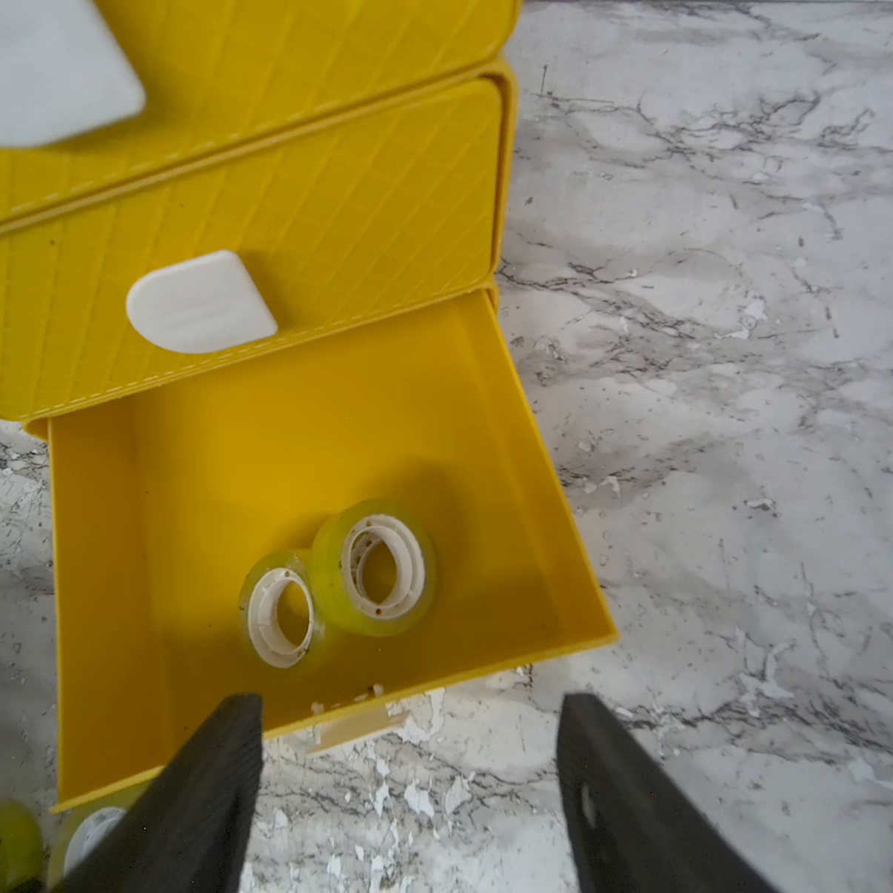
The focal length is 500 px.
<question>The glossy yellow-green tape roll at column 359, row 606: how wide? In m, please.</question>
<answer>0.047 m</answer>
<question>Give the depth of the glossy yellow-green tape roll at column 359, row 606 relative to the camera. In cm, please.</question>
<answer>18.1 cm</answer>
